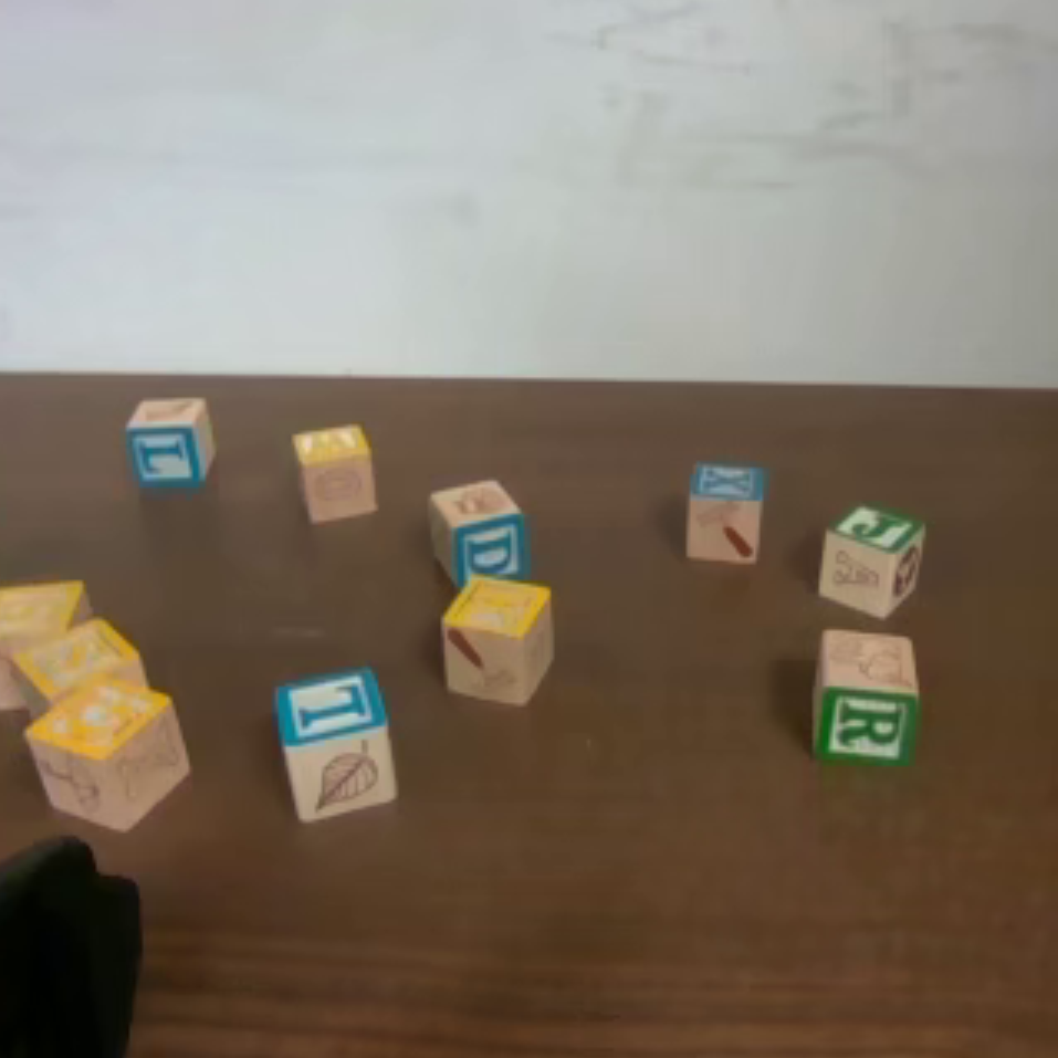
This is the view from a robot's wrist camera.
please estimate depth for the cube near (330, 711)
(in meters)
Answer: around 0.324 m
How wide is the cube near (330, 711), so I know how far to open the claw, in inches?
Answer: around 1.1 in
